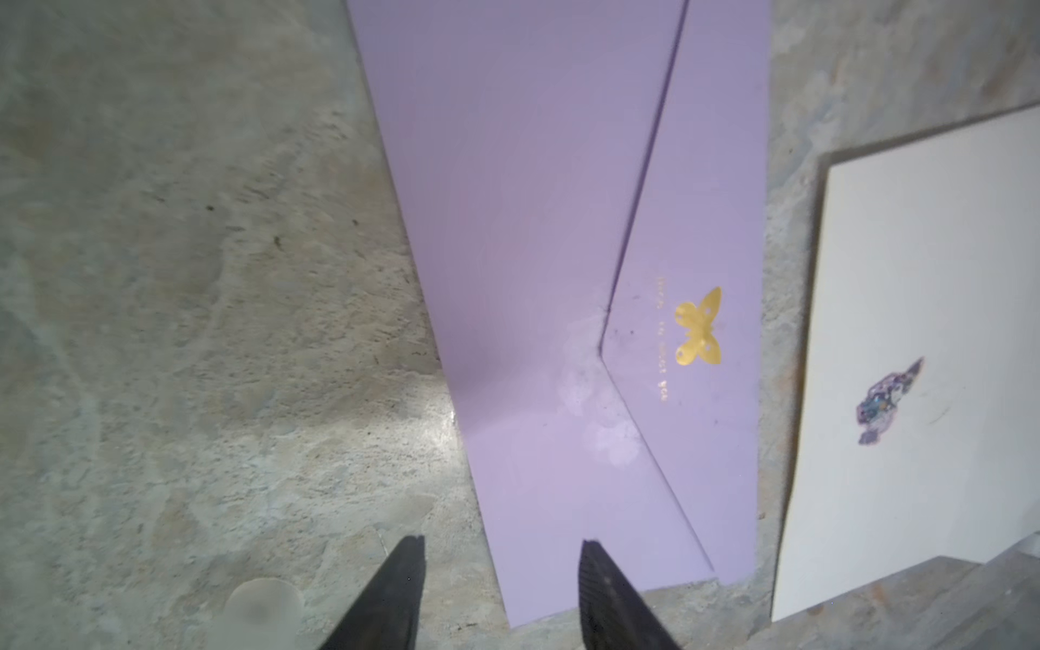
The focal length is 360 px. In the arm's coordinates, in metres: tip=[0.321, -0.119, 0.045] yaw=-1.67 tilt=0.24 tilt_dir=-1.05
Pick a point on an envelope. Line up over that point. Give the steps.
Envelope: at (918, 441)
Spot straight below the gripper: (476, 458)
Offset right in the image ≈ 0.213 m
Offset up in the image ≈ -0.016 m (as if seen from straight overhead; perspective puts the point's pixel above the landing spot)
Image right, in the arm's axes = (cos(yaw), sin(yaw)) = (cos(-1.67), sin(-1.67)) = (-0.099, -0.995)
Image up, in the arm's axes = (-sin(yaw), cos(yaw)) = (0.995, -0.099)
Move = offset right × image right + offset up × image up = 0.213 × (-0.099, -0.995) + (-0.016) × (0.995, -0.099) = (-0.037, -0.210) m
New position = tip + move = (0.321, -0.119) + (-0.037, -0.210) = (0.284, -0.329) m
Distance to move = √((-0.037)² + (-0.210)²) = 0.213 m
Already lined up (within 0.02 m)? 0.213 ≥ 0.02, so no
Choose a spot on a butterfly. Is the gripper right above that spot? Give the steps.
Butterfly: at (695, 317)
Spot straight below the gripper: (476, 458)
Offset right in the image ≈ 0.079 m
Offset up in the image ≈ 0.046 m
Image right, in the arm's axes = (cos(yaw), sin(yaw)) = (cos(-1.67), sin(-1.67)) = (-0.099, -0.995)
Image up, in the arm's axes = (-sin(yaw), cos(yaw)) = (0.995, -0.099)
Move = offset right × image right + offset up × image up = 0.079 × (-0.099, -0.995) + 0.046 × (0.995, -0.099) = (0.038, -0.083) m
New position = tip + move = (0.321, -0.119) + (0.038, -0.083) = (0.359, -0.202) m
Distance to move = √(0.038² + (-0.083)²) = 0.091 m
Lined up (within 0.02 m)? 0.091 ≥ 0.02, so no
